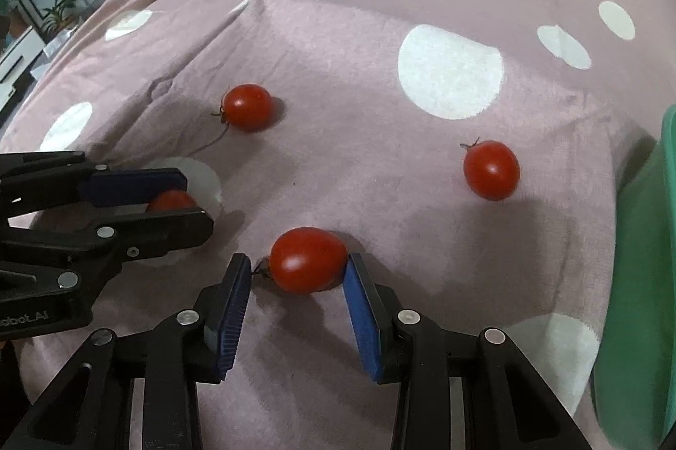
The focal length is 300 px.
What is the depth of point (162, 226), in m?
0.111
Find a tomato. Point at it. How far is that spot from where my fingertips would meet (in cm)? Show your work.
Where the fingertips would meet: at (298, 266), depth ≈ 12.9 cm
Tomato: at (307, 258), depth ≈ 10.9 cm
Ahead = object depth - fingertip depth = 10.9 - 12.9 = -2.0 cm
Right of the fingertips ≈ 0.3 cm
Down from the fingertips ≈ -0.9 cm
Distance = √(ahead² + right² + down²) = √((-2.0)² + 0.3² + (-0.9)²) = 2.2 cm
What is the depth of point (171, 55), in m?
0.240
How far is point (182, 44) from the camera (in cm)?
24.6
